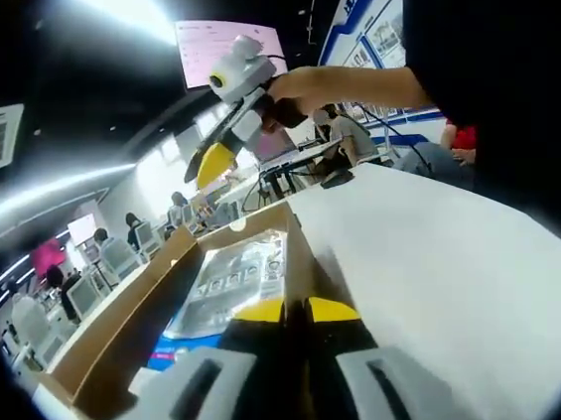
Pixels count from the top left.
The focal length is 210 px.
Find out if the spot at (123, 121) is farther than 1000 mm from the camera Yes.
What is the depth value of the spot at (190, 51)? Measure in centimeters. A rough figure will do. Its depth is about 55 cm.
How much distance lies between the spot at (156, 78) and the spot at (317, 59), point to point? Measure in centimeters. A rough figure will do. Roughly 315 cm in a straight line.
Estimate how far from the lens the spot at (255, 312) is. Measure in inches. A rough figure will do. 3 in, roughly.
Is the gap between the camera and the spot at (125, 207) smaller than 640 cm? Yes.
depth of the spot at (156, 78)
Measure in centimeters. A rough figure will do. Roughly 220 cm from the viewpoint.
